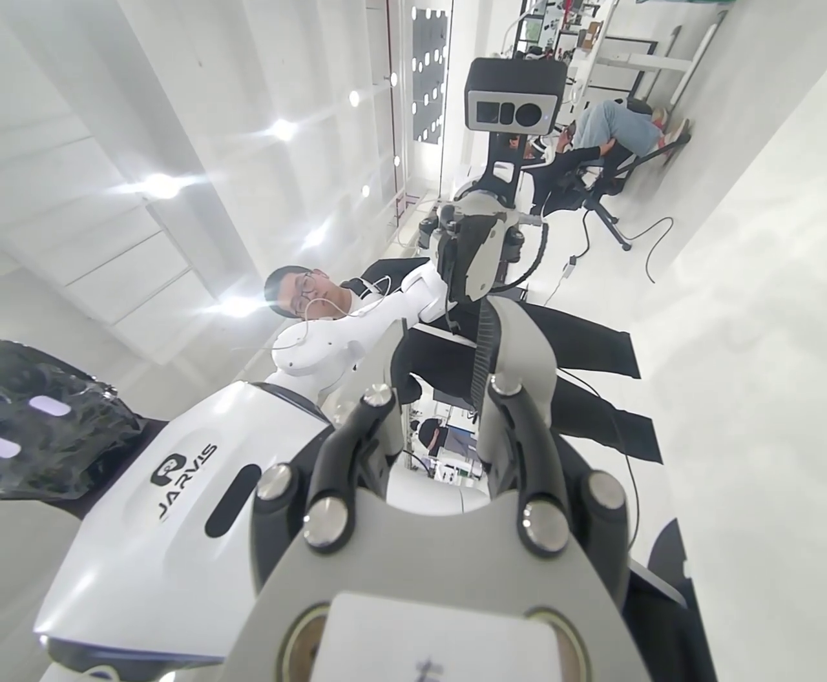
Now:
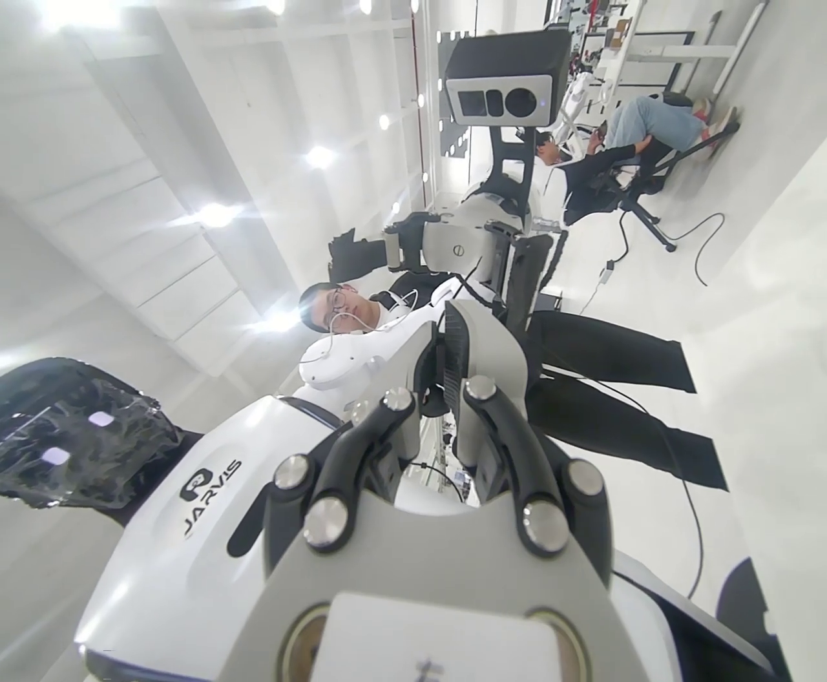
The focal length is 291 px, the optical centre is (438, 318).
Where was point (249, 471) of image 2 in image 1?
[226, 454]
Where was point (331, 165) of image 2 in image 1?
[295, 139]
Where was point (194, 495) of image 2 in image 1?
[167, 479]
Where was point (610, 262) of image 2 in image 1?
[572, 258]
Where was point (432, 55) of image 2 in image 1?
[407, 32]
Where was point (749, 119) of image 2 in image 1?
[699, 131]
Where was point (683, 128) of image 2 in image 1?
[642, 135]
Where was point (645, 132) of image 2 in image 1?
[609, 135]
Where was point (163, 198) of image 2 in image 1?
[98, 163]
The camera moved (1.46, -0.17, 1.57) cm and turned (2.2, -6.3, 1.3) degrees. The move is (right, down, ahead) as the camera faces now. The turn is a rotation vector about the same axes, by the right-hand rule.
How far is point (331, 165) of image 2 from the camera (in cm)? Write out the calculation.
Match in image 1: (295, 139)
Lens distortion: small
Without the rotation = (295, 139) rotated by (-2.2, 6.3, -1.3) degrees = (332, 164)
Parallax in x = 332 - 331 = 1 px, too small to triangulate
Depth by eye: about 439.4 cm
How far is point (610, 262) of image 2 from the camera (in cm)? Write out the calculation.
Match in image 1: (572, 258)
Lens distortion: small
Without the rotation = (572, 258) rotated by (-2.2, 6.3, -1.3) degrees = (610, 263)
Parallax in y = 263 - 262 = 1 px, too small to triangulate
Depth by eye: about 299.2 cm
